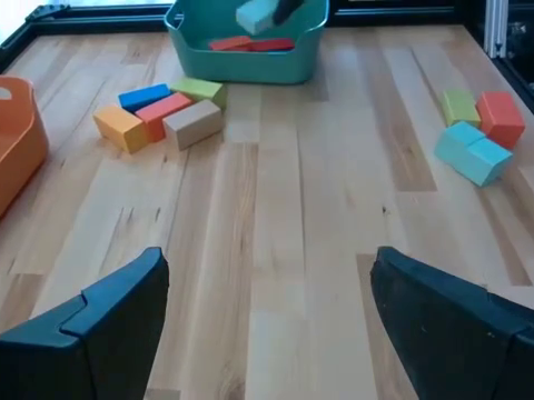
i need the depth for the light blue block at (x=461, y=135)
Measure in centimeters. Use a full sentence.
Relative to the camera, the light blue block at (x=461, y=135) sits at a depth of 36.1 cm.
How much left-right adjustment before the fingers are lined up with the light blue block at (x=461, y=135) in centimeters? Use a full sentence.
The horizontal offset in the image from the tool tip to the light blue block at (x=461, y=135) is 21.6 cm right.
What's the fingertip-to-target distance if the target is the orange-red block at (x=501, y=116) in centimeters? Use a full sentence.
The Euclidean distance from the gripper fingertips to the orange-red block at (x=501, y=116) is 39.3 cm.
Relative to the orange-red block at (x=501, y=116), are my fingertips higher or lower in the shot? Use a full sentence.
In the shot, the fingertips appear lower than the orange-red block at (x=501, y=116).
